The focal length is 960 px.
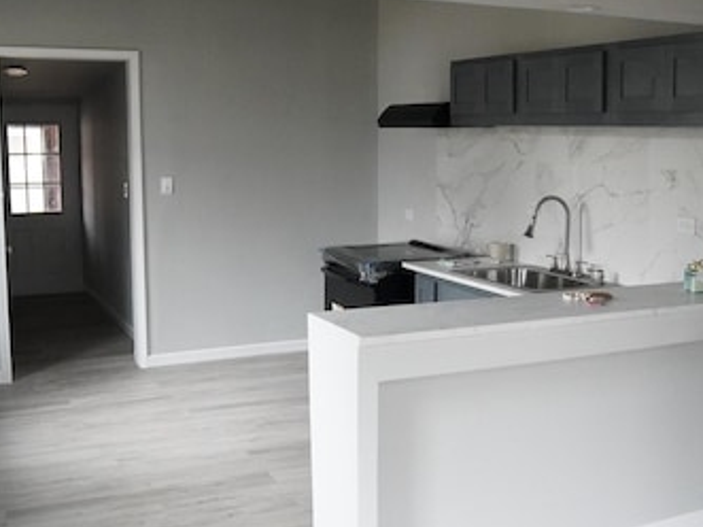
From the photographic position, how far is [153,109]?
6.49m

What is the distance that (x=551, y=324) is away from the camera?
10.5 feet

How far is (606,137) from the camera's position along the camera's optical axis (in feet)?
16.0

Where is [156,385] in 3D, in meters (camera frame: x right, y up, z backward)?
(-1.23, -0.78, -6.25)

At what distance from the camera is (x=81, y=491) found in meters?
4.50

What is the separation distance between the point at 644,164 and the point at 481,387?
1828 millimetres

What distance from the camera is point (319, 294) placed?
708 cm

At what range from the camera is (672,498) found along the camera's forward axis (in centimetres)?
382

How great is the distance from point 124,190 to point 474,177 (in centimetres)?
282

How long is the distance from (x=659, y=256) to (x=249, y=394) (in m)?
2.69

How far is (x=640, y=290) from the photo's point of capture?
3.73 meters

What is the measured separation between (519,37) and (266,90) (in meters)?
2.05

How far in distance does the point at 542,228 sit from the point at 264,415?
6.29 feet

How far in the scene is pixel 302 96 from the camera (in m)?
6.87

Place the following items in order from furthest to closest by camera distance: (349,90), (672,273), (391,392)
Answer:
(349,90), (672,273), (391,392)

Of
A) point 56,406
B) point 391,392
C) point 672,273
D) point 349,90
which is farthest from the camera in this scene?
point 349,90

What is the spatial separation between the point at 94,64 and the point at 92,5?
1718 millimetres

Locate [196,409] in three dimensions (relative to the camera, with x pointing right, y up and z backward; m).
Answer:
(-0.89, -0.85, -5.72)

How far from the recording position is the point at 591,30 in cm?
476

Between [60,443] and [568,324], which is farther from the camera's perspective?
[60,443]

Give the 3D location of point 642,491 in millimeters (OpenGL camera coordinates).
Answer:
(1159, -911, -3754)

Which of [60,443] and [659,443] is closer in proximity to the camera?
[659,443]

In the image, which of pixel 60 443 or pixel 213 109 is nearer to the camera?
pixel 60 443
